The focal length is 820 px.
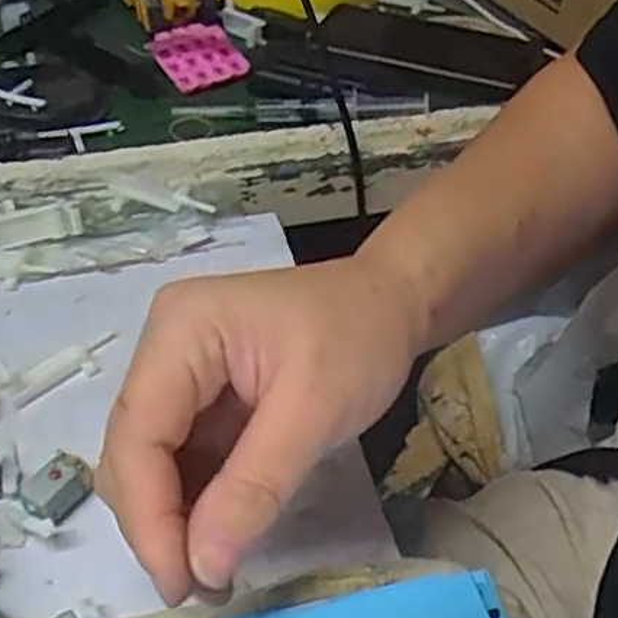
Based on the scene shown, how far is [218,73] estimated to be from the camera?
60.0 cm

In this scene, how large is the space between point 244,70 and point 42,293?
0.26 metres

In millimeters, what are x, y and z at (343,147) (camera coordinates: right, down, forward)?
(22, -103, 520)

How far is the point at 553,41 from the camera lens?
651 mm

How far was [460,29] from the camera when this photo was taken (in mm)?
665

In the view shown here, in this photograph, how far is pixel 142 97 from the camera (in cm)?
59.0

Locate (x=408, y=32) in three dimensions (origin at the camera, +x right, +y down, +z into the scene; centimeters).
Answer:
(8.0, -22.2, 65.1)

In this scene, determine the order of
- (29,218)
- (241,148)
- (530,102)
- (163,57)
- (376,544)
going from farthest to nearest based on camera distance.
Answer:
(163,57), (241,148), (29,218), (530,102), (376,544)

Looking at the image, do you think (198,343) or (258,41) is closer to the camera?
(198,343)

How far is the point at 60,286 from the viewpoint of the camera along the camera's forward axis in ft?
1.45

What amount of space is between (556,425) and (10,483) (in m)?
0.35

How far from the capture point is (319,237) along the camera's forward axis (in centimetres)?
54.6

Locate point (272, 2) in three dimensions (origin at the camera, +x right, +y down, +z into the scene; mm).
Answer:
(-32, -262, 693)

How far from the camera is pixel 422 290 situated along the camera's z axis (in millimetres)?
271

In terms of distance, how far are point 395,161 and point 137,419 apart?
341mm

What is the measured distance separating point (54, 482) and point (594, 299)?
346mm

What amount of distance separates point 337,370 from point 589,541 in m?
0.21

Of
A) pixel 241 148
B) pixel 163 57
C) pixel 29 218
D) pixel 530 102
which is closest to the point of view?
pixel 530 102

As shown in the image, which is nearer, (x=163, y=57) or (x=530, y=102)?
(x=530, y=102)

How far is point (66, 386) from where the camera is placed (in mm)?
388

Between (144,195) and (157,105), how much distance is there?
0.434 feet

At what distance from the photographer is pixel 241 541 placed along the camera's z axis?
221 millimetres

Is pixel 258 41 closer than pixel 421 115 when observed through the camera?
No
